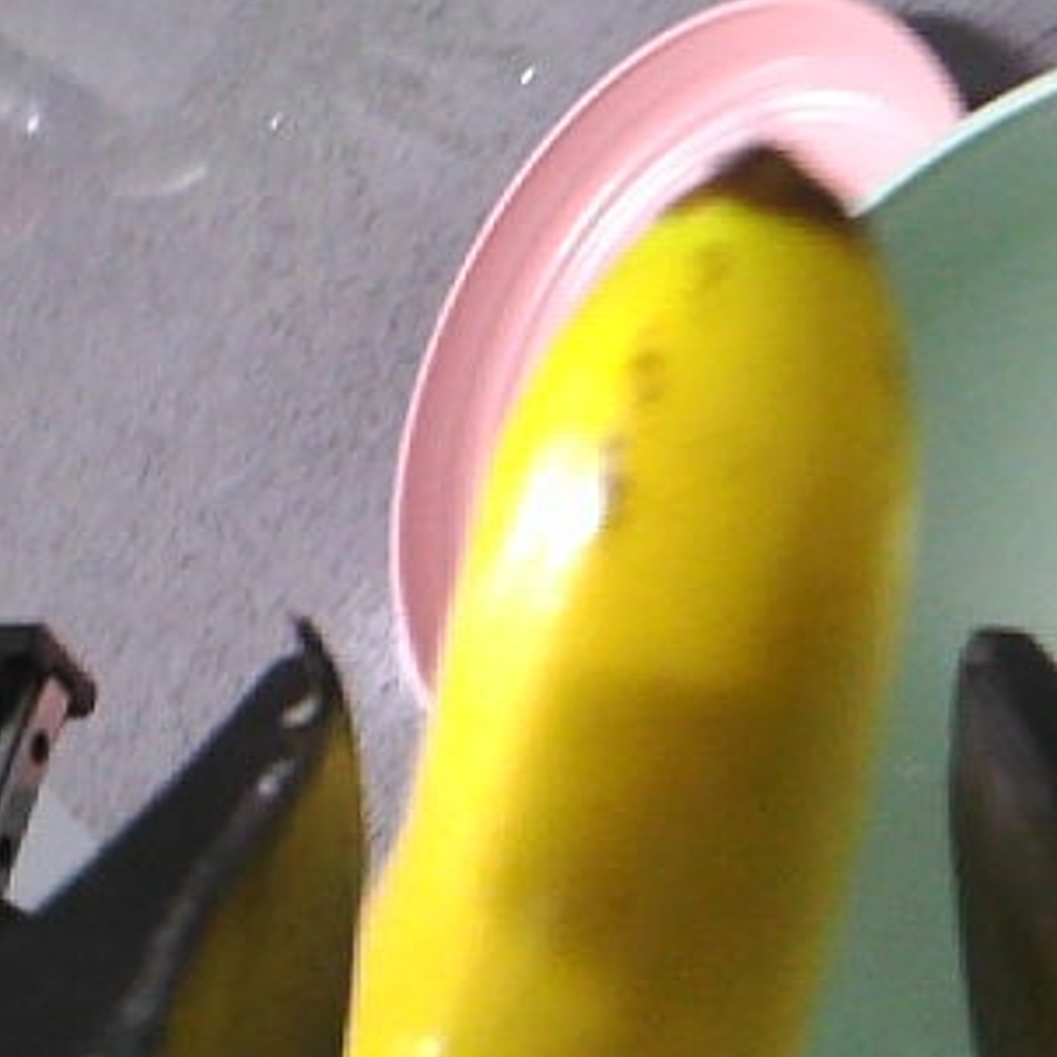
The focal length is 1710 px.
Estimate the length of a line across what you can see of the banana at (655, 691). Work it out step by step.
True span ≈ 3.0 cm
Opposite edges: (452, 638), (869, 747)
Span in pixels = √((869 − 452)² + (747 − 638)²) = 431 px
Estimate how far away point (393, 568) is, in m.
0.451
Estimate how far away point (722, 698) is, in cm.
11.0
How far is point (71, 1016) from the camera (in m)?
0.075
